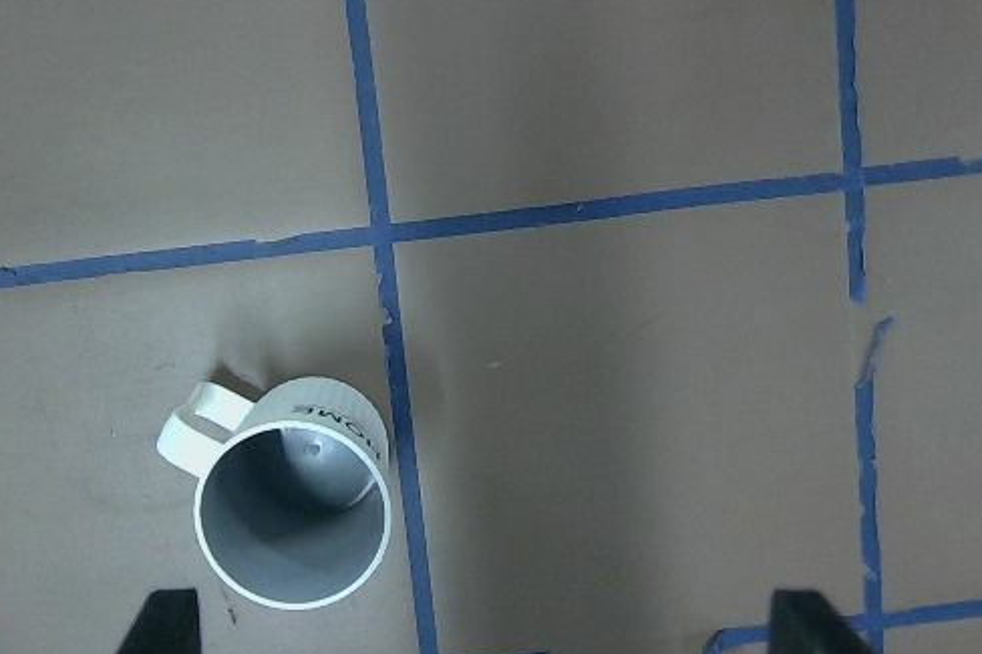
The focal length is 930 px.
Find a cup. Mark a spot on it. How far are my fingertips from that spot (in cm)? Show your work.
Where the fingertips would meet: pixel (477, 613), depth ≈ 16.0 cm
Cup: pixel (290, 465), depth ≈ 48.4 cm
Ahead = object depth − fingertip depth = 48.4 − 16.0 = 32.4 cm
Right of the fingertips ≈ -7.3 cm
Down from the fingertips ≈ 4.1 cm
Straight-line distance = √(ahead² + right² + down²) = √(32.4² + (-7.3)² + 4.1²) = 33.5 cm
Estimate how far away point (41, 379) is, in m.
0.481
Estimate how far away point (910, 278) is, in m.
0.475
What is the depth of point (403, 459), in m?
0.488
